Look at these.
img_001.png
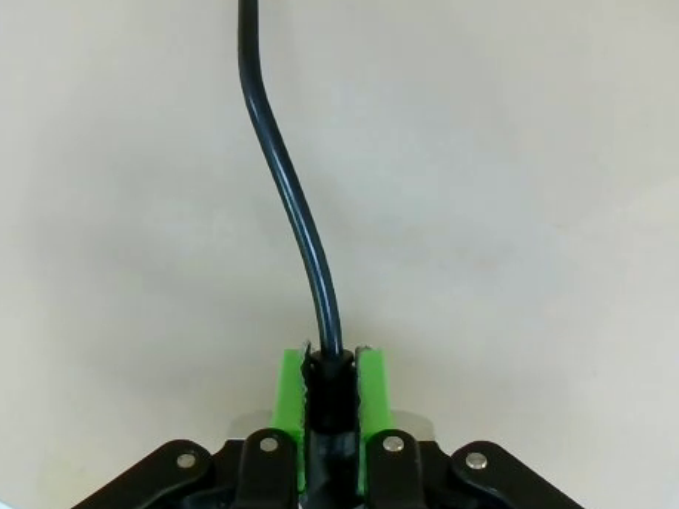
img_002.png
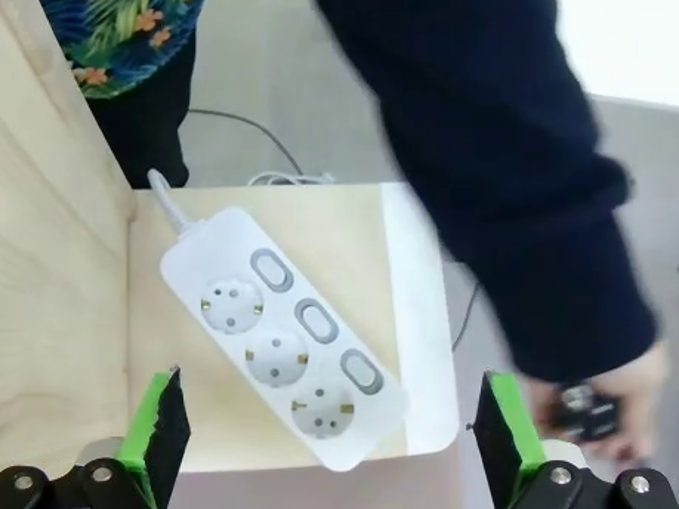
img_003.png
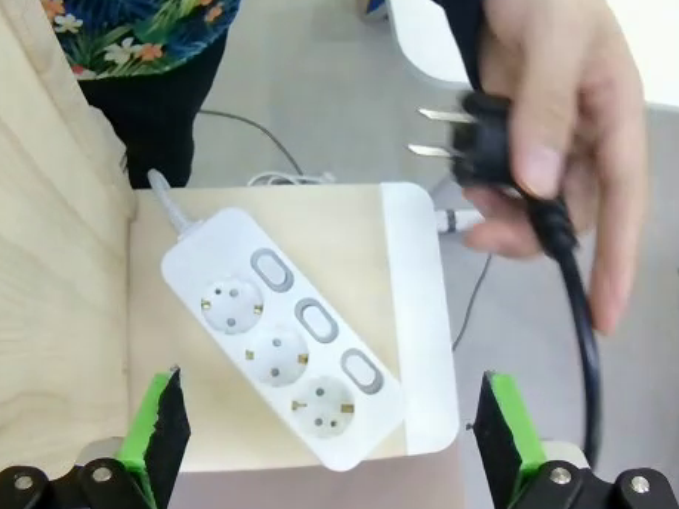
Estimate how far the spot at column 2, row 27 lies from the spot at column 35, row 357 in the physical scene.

~4.6 in

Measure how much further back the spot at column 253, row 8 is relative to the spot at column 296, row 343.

~47.3 in

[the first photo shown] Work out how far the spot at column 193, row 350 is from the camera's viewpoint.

~8.9 in

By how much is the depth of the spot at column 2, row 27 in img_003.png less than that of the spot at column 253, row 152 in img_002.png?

49.8 in

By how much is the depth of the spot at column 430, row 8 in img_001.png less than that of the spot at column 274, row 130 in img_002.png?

47.5 in

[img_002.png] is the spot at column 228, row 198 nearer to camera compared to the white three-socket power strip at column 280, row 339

no

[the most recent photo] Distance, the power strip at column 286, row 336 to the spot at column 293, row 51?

~53.3 in

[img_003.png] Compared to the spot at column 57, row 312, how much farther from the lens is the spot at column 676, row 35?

~16.7 in

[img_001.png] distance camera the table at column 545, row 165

~9.0 in

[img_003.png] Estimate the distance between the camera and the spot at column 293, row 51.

~59.3 in

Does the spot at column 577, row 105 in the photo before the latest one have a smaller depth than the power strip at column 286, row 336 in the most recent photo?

yes

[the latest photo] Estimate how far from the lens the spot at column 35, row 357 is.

~6.9 in

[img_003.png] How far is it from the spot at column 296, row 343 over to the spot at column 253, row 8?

~57.9 in

